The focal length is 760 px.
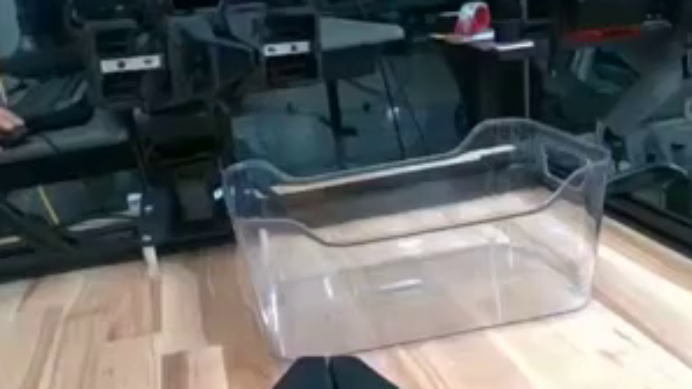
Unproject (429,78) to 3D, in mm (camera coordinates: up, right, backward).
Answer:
(520, 366, -3541)

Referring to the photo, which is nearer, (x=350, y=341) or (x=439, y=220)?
(x=350, y=341)

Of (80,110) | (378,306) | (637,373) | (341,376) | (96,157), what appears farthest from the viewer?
(80,110)

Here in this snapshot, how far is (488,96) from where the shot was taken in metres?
2.645

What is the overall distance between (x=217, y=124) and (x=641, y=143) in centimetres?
303.9

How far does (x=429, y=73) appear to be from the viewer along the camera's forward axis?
3530mm

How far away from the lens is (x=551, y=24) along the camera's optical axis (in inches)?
93.50

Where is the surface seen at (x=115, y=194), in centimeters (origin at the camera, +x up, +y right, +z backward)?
(0.0, -31.6, -100.7)

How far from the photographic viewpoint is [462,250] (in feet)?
1.584

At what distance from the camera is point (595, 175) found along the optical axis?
1.617 ft

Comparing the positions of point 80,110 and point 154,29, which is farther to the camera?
point 80,110

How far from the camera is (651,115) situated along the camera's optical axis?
127.99 inches

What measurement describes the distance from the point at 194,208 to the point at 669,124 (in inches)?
117.52

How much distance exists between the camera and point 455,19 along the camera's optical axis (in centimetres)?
281.6

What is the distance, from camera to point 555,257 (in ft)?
1.643

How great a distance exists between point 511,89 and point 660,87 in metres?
0.612

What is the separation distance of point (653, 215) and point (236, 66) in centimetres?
36.1

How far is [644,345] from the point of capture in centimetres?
47.1

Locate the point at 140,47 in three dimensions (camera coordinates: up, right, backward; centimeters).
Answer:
(11.0, -15.6, -56.8)

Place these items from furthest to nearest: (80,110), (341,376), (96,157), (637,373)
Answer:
(80,110)
(96,157)
(637,373)
(341,376)

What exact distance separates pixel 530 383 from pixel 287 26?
34.3cm

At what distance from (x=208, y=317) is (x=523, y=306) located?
9.02 inches

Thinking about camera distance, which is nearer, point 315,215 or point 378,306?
point 378,306
